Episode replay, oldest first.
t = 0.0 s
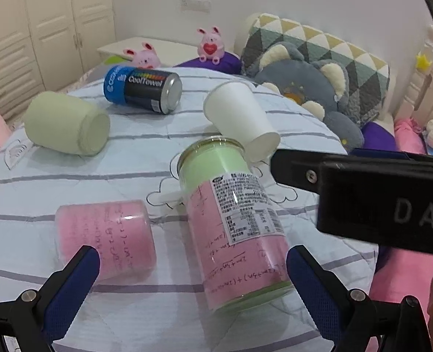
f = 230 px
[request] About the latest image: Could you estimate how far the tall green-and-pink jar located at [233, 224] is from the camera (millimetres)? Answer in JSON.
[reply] {"result_mm": 136}
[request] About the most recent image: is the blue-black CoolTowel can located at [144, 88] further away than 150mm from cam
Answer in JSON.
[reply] {"result": true}
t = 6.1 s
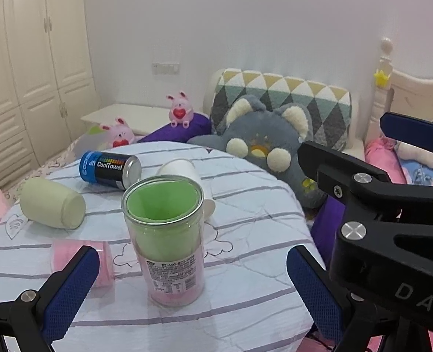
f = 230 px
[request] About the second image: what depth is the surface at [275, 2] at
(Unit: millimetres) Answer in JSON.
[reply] {"result_mm": 830}
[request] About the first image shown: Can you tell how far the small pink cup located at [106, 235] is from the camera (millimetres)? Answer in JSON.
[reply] {"result_mm": 133}
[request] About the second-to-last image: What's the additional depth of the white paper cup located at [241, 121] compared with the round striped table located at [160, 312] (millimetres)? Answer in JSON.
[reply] {"result_mm": 99}
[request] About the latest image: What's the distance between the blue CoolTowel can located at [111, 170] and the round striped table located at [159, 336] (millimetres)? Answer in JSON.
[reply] {"result_mm": 278}
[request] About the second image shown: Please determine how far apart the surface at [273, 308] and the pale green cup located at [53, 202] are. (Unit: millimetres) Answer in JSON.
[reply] {"result_mm": 328}
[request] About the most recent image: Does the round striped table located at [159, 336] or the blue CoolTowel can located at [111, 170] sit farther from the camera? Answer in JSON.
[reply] {"result": "blue CoolTowel can"}
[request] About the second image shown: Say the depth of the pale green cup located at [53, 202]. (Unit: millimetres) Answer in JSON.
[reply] {"result_mm": 271}
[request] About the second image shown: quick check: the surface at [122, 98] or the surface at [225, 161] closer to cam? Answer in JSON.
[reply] {"result": "surface at [225, 161]"}
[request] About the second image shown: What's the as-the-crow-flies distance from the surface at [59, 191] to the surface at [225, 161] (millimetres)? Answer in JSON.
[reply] {"result_mm": 318}
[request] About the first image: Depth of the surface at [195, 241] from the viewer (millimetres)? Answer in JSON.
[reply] {"result_mm": 154}
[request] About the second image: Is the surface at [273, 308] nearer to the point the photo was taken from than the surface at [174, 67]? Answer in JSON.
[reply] {"result": true}
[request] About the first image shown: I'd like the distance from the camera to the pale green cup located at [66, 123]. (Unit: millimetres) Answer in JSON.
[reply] {"result_mm": 209}
